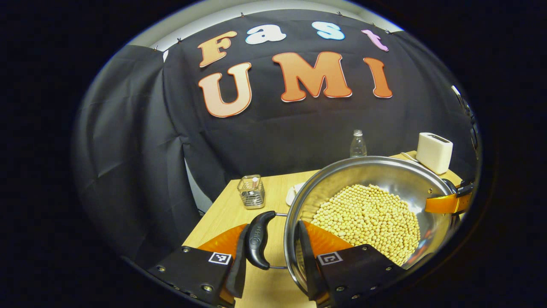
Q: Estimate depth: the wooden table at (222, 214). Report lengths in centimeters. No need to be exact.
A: 37 cm
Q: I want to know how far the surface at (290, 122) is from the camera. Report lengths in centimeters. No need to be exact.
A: 62 cm
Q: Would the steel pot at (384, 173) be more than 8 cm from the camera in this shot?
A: yes
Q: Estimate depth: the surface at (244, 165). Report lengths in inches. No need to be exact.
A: 30 in
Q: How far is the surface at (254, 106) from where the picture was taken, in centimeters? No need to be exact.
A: 60 cm
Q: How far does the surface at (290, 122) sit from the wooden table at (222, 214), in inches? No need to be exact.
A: 20 in
